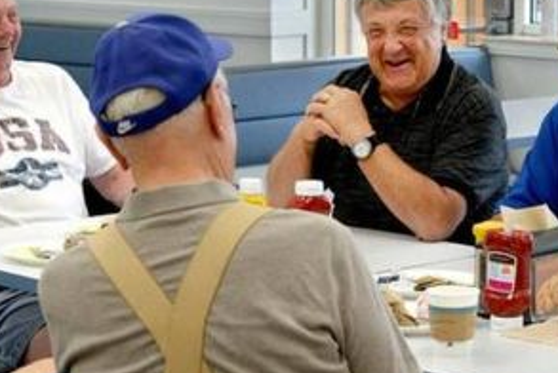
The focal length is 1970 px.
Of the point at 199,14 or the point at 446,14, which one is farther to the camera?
the point at 199,14

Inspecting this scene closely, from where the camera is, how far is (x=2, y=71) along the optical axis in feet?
15.7

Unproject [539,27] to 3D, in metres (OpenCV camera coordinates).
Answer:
(1.08, -0.66, 8.17)

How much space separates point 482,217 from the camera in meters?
4.44

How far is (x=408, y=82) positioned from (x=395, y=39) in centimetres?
10

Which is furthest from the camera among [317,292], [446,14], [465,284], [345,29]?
[345,29]

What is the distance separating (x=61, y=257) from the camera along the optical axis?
280cm

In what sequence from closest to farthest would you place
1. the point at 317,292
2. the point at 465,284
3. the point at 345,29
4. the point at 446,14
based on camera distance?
the point at 317,292 → the point at 465,284 → the point at 446,14 → the point at 345,29

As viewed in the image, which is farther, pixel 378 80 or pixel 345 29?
pixel 345 29

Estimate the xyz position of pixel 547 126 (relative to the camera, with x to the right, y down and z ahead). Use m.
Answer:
(0.59, -0.13, 4.31)

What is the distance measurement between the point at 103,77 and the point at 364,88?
5.91ft

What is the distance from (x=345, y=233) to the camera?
267 cm

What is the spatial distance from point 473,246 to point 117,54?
171cm

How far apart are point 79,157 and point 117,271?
2182 mm

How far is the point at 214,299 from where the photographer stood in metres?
2.66

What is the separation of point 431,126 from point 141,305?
182 centimetres

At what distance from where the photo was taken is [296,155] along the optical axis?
4.53m

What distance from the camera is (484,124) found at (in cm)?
439

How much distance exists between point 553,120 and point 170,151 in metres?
1.71

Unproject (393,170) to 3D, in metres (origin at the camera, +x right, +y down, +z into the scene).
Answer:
(0.25, -0.04, 4.27)

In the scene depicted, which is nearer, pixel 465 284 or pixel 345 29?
pixel 465 284

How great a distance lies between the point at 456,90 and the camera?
443 centimetres

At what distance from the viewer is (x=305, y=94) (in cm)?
732
